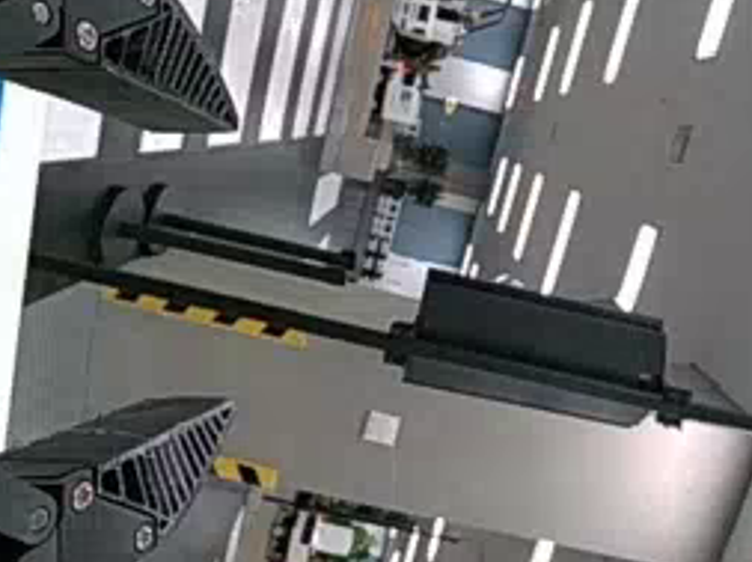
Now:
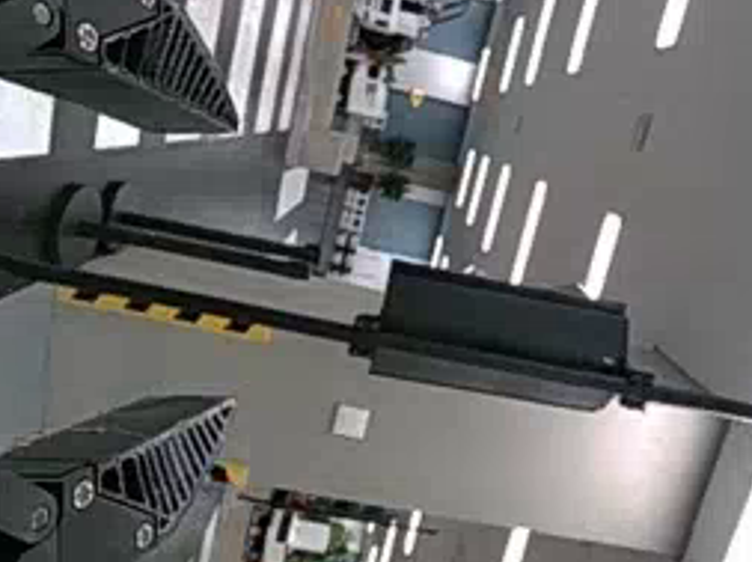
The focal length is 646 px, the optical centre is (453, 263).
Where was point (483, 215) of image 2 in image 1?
[514, 224]
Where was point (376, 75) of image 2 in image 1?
[411, 83]
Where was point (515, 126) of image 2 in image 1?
[550, 134]
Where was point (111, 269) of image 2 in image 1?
[151, 270]
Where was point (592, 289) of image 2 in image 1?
[626, 303]
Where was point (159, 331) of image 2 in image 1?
[197, 333]
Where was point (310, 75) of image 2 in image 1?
[346, 82]
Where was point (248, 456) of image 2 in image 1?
[276, 459]
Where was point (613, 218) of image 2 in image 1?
[648, 230]
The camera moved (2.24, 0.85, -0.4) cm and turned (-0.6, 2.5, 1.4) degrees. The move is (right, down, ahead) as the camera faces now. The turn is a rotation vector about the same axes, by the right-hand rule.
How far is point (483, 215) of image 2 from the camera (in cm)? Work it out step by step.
Match in image 1: (514, 224)
Lens distortion: small
Corrected for the turn = (514, 224) rotated by (0.6, -2.5, -1.4) degrees = (485, 216)
Disparity in x = 485 - 483 = 2 px, too small to triangulate
Depth by eye ~ 844.8 cm
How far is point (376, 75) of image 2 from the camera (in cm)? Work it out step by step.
Match in image 1: (411, 83)
Lens distortion: small
Corrected for the turn = (411, 83) rotated by (0.6, -2.5, -1.4) degrees = (378, 76)
Disparity in x = 378 - 376 = 2 px, too small to triangulate
Depth by eye ~ 785.4 cm
